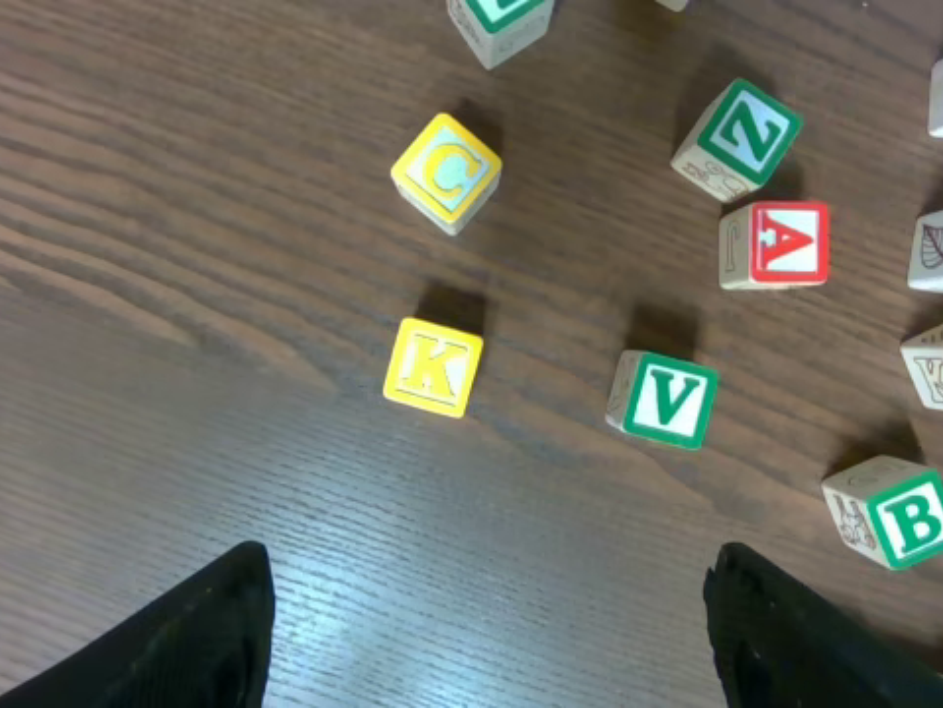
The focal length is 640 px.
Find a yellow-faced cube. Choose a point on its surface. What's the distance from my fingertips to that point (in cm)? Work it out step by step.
Where the fingertips would meet: pixel (480, 581), depth: about 9.5 cm
Yellow-faced cube: pixel (435, 360), depth: about 22.8 cm
Forward = object depth - fingertip depth = 22.8 - 9.5 = 13.3 cm
Right of the fingertips: about -1.7 cm
Down from the fingertips: about -3.2 cm
Straight-line distance = sqrt(forward^2 + right^2 + down^2) = sqrt(13.3^2 + (-1.7)^2 + (-3.2)^2) = 13.8 cm
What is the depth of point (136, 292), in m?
0.255
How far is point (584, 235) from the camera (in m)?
0.259
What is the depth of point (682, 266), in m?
0.260
